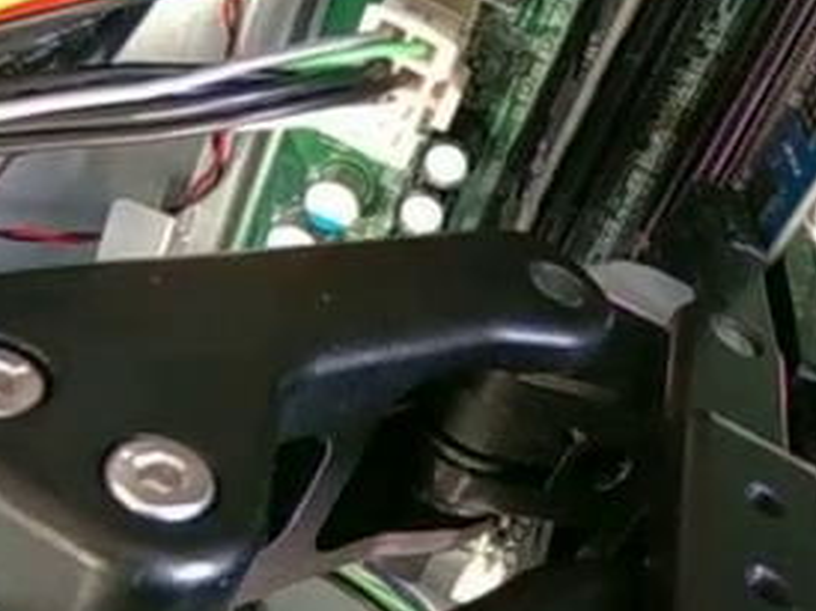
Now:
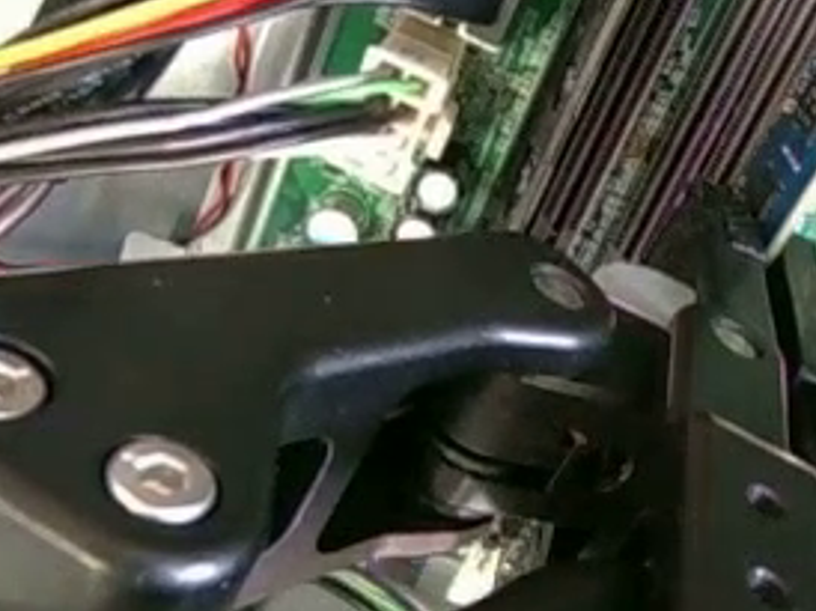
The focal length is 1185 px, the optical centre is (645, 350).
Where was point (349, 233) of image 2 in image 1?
[350, 209]
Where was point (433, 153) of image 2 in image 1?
[440, 124]
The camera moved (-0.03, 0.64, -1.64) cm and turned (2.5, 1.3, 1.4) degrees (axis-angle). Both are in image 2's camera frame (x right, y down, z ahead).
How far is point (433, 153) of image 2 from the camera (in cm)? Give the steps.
Same point in image 1: (440, 124)
Lens distortion: small
With the camera's turn undone = (440, 124) rotated by (-2.5, -1.3, -1.4) degrees = (409, 182)
Disparity in y = 182 − 153 = 29 px
Pixels from centre = 182 − 350 = -168 px
Depth = (focal length × move down − pixels from centre × move ahead) / disparity = (1185 × 0.64 − (-168) × (-1.64)) / 29 = (758.4 − 275.52) / 29 = 482.88 / 29 = 16.7 cm
